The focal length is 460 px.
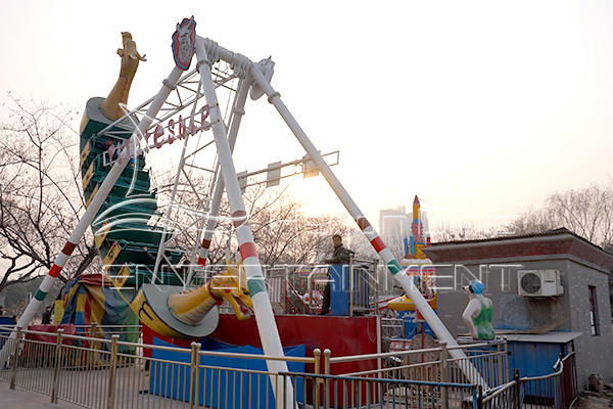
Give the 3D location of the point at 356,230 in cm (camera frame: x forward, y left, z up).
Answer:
(4659, -498, -262)

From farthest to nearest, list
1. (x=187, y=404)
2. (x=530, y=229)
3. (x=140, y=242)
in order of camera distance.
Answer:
(x=530, y=229), (x=140, y=242), (x=187, y=404)

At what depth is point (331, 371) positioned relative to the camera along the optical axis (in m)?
8.86

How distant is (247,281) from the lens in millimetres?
7586

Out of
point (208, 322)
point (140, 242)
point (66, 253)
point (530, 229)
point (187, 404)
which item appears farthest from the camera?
point (530, 229)

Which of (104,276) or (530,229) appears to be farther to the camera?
(530,229)

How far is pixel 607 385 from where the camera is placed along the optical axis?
12086 mm

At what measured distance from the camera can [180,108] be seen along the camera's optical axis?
505 inches

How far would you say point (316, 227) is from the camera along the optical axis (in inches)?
1342

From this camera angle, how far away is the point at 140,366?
325 inches

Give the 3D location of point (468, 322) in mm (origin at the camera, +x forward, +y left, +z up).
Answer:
(9656, -3374, -2459)

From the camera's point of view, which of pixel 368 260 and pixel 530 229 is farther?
pixel 530 229

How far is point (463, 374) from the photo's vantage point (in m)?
8.96

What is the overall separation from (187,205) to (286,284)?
17606 millimetres

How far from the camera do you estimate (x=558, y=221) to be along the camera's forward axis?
142 ft

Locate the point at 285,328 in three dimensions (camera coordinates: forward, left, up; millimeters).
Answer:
(9953, 450, -2666)

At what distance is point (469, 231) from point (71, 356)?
2100 inches

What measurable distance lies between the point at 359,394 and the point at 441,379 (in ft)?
10.3

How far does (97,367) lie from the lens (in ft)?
27.9

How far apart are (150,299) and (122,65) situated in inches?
384

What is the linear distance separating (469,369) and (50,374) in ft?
27.2

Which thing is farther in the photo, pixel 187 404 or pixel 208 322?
pixel 208 322

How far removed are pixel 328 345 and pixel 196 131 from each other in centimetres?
611
